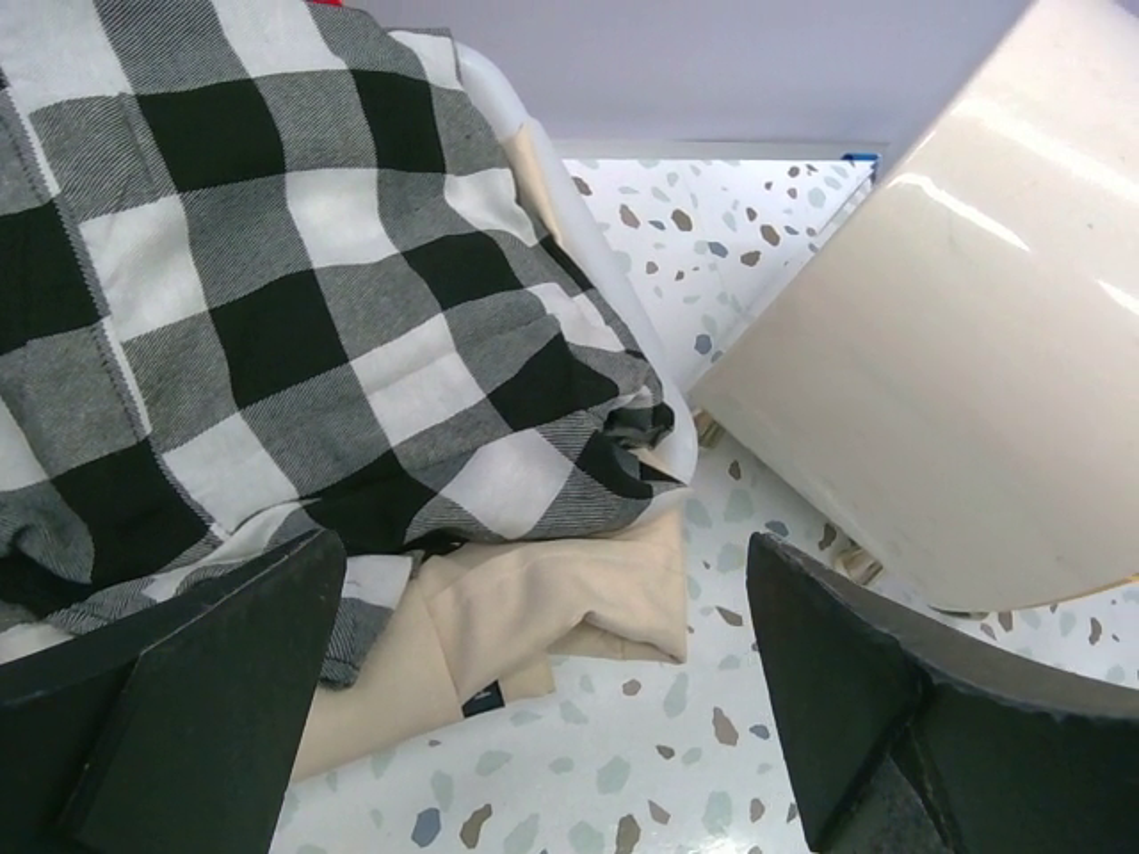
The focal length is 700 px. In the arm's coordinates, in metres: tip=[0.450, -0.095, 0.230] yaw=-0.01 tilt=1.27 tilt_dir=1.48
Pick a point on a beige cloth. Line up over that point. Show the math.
Beige cloth: pixel (484, 612)
Where the gripper would land: (484, 613)
Gap right in the picture ≈ 0.000 m
Gap up in the picture ≈ 0.000 m
Picture right, in the arm's axes = (cos(yaw), sin(yaw)) = (cos(-0.01), sin(-0.01)) = (1.000, -0.010)
Picture up, in the arm's axes = (-sin(yaw), cos(yaw)) = (0.010, 1.000)
Move = gap right × picture right + gap up × picture up = 0.000 × (1.000, -0.010) + 0.000 × (0.010, 1.000) = (0.000, 0.000) m
Goal = tip + move = (0.450, -0.095) + (0.000, 0.000) = (0.450, -0.095) m
Length of the move = √(0.000² + 0.000²) = 0.000 m
Lined up before moving (within 0.02 m)? 0.000 < 0.02, so yes
